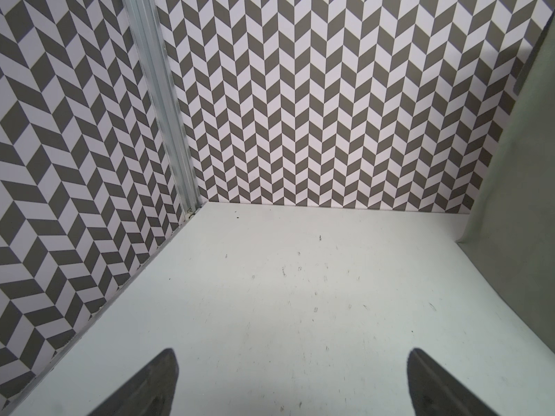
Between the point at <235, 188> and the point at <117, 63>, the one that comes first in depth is the point at <117, 63>.
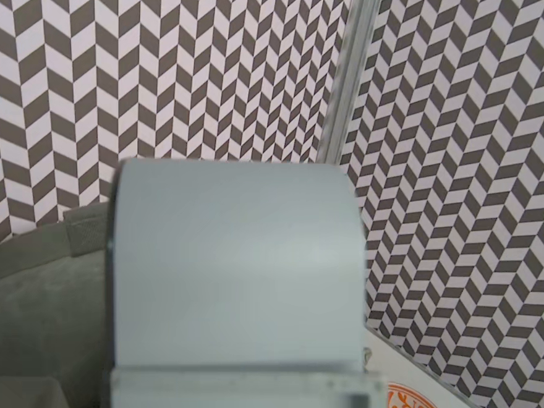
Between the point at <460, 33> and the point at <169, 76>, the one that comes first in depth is the point at <169, 76>.
